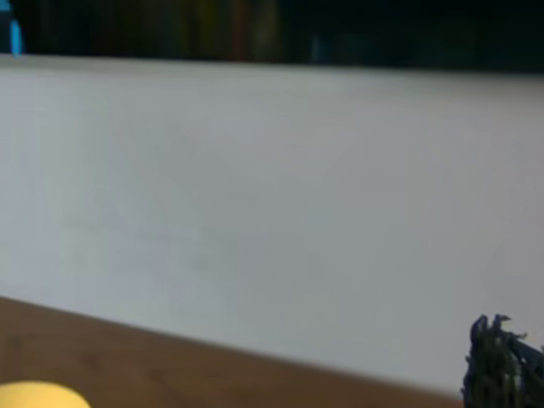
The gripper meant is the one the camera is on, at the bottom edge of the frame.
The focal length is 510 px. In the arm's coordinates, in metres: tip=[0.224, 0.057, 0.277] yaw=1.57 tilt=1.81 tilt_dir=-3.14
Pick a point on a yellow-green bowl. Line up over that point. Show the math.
Yellow-green bowl: pixel (19, 407)
Going straight down, the gripper lands: below the image
Gap right in the image: about -0.149 m
Gap up in the image: about 0.303 m
Image right, in the arm's axes = (cos(yaw), sin(yaw)) = (cos(1.57), sin(1.57)) = (0.001, 1.000)
Image up, in the arm's axes = (-sin(yaw), cos(yaw)) = (-1.000, 0.001)
Move = gap right * image right + gap up * image up = -0.149 * (0.001, 1.000) + 0.303 * (-1.000, 0.001) = (-0.303, -0.149) m
Target = tip + move = (0.224, 0.057) + (-0.303, -0.149) = (-0.079, -0.092) m
Length of the move = sqrt((-0.303)^2 + (-0.149)^2) = 0.338 m
Lined up already (within 0.02 m)? 0.338 >= 0.02, so no
